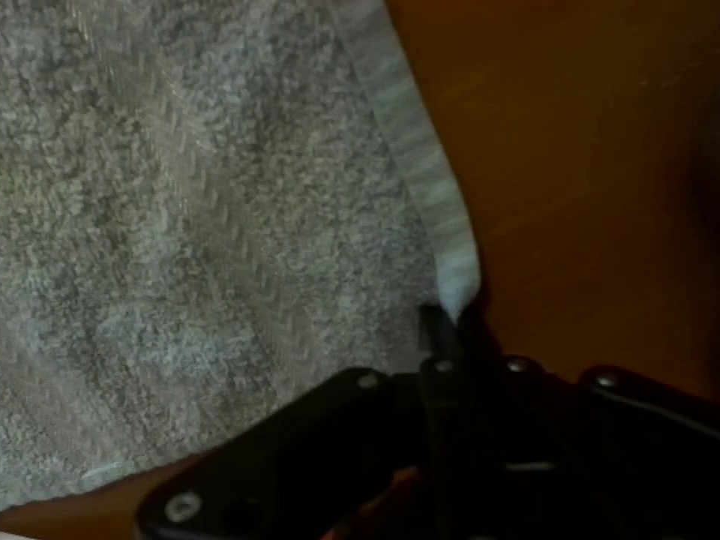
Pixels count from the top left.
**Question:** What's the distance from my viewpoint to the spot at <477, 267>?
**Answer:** 16.4cm from the camera.

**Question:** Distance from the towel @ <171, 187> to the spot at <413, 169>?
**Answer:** About 7.0cm.

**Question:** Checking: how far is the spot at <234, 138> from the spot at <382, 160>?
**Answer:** Somewhere around 4.1cm.

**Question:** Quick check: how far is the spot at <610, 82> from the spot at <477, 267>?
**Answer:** Around 6.0cm, point to point.

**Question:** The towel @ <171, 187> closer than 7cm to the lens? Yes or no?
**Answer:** no

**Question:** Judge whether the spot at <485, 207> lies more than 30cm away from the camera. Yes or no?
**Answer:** no

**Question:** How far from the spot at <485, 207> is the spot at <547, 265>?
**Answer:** Looks like 2.7cm.

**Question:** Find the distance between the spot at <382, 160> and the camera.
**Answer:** It's roughly 15.3cm from the lens.

